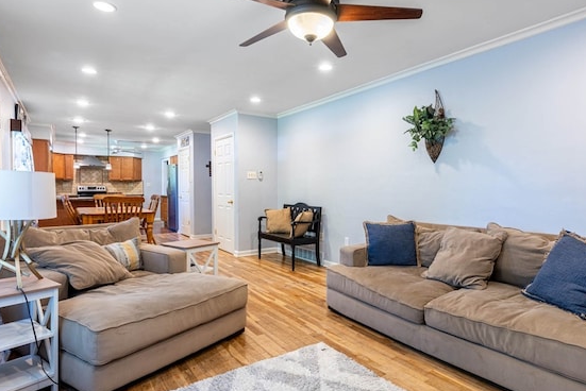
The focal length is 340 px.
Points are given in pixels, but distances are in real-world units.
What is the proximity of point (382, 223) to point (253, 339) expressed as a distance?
1.59 m

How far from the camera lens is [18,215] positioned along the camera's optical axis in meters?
1.89

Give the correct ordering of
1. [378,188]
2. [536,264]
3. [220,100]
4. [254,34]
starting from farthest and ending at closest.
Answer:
[220,100] → [378,188] → [254,34] → [536,264]

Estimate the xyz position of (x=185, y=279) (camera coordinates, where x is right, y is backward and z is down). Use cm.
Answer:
(-81, -265, 65)

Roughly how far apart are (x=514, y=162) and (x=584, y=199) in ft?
1.92

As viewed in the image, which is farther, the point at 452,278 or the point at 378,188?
the point at 378,188

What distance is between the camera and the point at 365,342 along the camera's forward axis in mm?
2578

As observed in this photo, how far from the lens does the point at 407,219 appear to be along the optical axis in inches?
149

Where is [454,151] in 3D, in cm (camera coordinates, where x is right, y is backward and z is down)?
(161, -331, -44)

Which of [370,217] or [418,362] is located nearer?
[418,362]

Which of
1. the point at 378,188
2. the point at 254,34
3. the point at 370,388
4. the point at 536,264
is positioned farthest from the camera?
the point at 378,188

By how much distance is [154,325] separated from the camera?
2095mm

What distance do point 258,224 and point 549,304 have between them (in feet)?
14.5

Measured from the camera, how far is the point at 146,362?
209 cm

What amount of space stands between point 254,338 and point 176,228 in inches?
290

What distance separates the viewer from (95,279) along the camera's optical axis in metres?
2.51

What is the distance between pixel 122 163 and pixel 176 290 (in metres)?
9.58

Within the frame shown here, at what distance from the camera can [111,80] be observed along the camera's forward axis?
4.14 meters

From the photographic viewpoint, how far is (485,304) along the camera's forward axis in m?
2.10

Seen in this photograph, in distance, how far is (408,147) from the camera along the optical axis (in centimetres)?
375

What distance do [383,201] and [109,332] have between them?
3105mm

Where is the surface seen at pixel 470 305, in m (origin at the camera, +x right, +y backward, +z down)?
(1.14, -2.11, 0.70)

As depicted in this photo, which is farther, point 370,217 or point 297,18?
point 370,217
